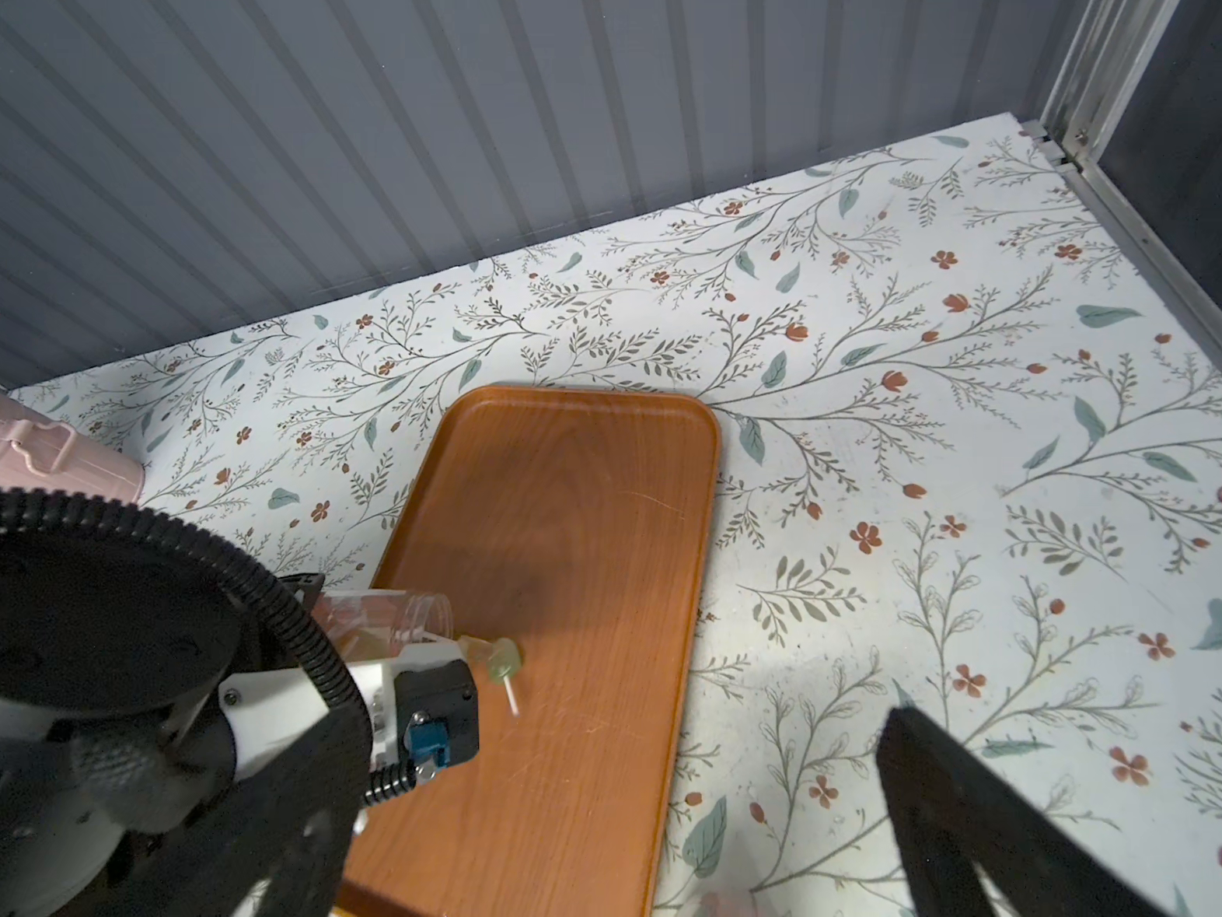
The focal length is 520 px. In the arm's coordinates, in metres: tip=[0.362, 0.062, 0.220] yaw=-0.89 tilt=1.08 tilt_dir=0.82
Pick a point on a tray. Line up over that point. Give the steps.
Tray: pixel (595, 484)
Where the gripper would land: (729, 794)
Gap right in the picture ≈ -0.075 m
Gap up in the picture ≈ 0.168 m
Picture right, in the arm's axes = (cos(yaw), sin(yaw)) = (cos(-0.89), sin(-0.89)) = (0.629, -0.777)
Picture up, in the arm's axes = (-sin(yaw), cos(yaw)) = (0.777, 0.629)
Move = gap right × picture right + gap up × picture up = -0.075 × (0.629, -0.777) + 0.168 × (0.777, 0.629) = (0.083, 0.164) m
Goal = tip + move = (0.362, 0.062) + (0.083, 0.164) = (0.445, 0.226) m
Length of the move = √(0.083² + 0.164²) = 0.184 m
Lined up before moving (within 0.02 m)? 0.184 ≥ 0.02, so no
